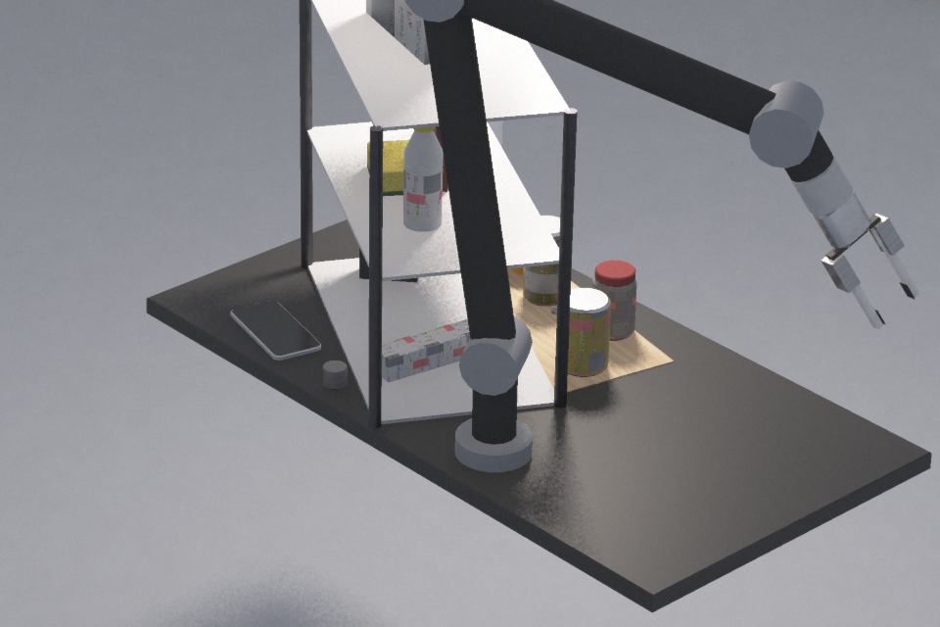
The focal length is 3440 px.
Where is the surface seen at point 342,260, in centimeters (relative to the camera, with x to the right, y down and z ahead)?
(-19.4, -8.1, 522.5)

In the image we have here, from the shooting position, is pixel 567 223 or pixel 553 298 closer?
pixel 567 223

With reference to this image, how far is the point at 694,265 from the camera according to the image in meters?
6.862

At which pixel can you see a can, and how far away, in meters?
(588, 332), 4.896 meters

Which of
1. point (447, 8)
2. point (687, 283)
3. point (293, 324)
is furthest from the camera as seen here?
point (687, 283)

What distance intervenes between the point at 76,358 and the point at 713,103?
2420 mm

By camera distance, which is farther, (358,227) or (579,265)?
(579,265)

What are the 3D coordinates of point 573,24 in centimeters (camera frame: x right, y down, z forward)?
(13.1, -36.7, 436.7)

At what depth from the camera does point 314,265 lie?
5.207 meters

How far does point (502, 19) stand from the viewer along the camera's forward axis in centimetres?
438.6

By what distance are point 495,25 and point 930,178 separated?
2.970 m

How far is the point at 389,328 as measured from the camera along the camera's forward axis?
503.9cm

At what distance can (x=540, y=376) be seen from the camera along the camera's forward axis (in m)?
4.923

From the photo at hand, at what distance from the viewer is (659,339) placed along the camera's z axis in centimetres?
504.0

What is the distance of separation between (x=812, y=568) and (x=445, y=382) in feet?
3.996

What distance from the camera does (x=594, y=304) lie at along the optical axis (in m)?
4.898

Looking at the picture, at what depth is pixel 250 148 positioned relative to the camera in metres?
7.289

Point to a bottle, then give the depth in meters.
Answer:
(423, 181), 4.780 meters

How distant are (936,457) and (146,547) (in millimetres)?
1443
